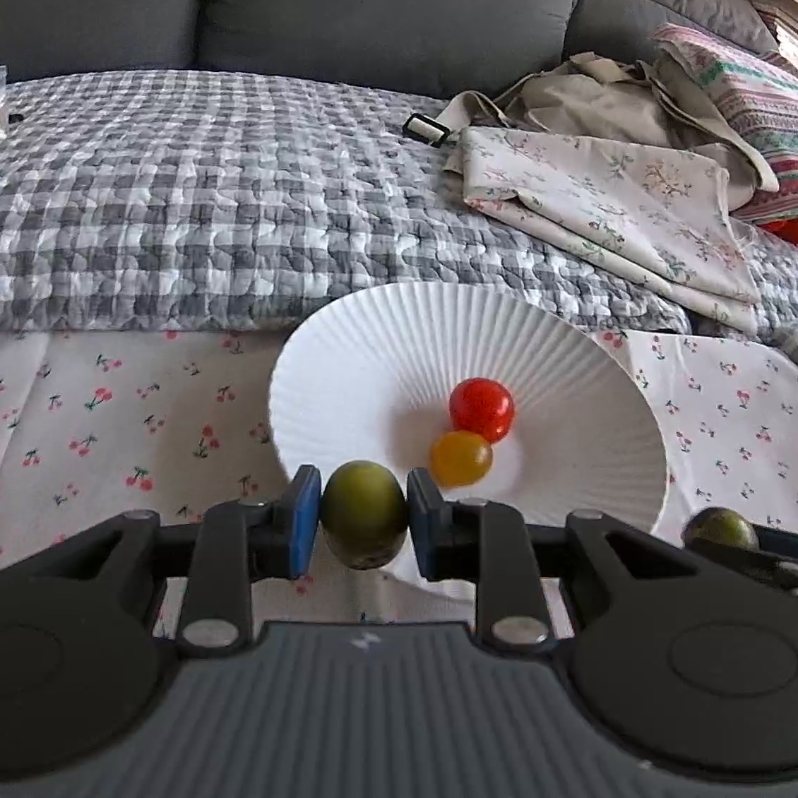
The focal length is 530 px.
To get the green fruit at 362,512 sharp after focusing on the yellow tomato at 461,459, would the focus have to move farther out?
no
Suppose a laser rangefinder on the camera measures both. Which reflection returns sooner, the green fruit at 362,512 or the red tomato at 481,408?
the green fruit
